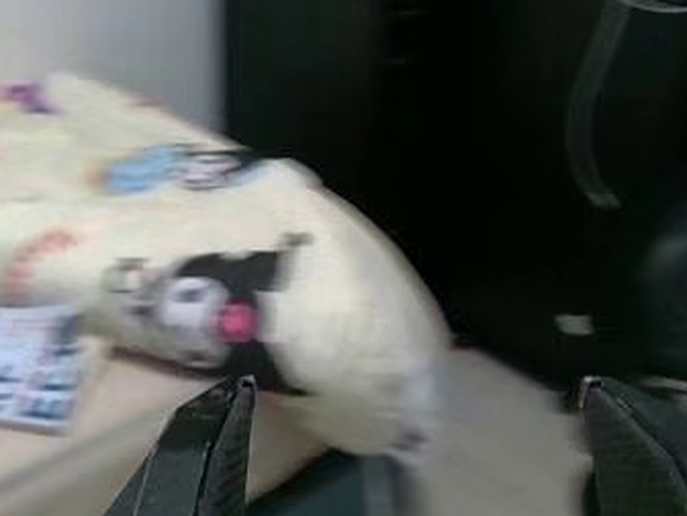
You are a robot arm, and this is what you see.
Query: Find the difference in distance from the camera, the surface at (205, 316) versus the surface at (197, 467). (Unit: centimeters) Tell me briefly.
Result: That's about 75.7 cm.
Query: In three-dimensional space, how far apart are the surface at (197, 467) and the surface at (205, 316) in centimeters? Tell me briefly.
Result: 76.8 cm
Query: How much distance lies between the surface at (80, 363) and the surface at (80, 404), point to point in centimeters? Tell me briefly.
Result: About 4.6 cm apart.
